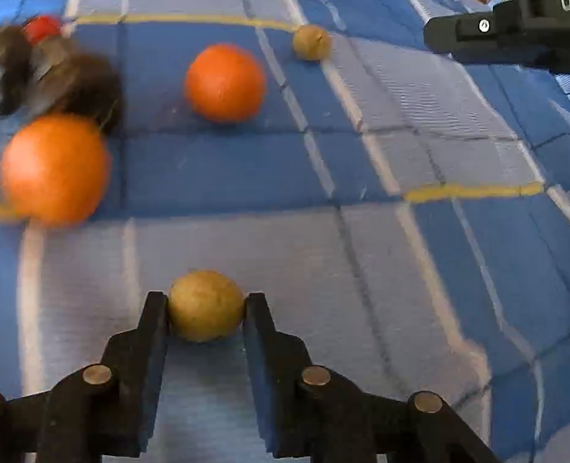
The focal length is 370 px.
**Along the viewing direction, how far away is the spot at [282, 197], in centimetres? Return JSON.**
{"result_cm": 16.8}

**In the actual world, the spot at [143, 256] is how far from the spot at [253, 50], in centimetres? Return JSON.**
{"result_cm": 15.8}

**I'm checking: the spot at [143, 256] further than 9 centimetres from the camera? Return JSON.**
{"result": true}

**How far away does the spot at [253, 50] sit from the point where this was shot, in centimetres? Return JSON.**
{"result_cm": 22.1}

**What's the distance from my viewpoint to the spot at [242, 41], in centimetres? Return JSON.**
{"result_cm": 22.3}

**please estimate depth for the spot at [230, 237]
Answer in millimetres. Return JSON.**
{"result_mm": 149}

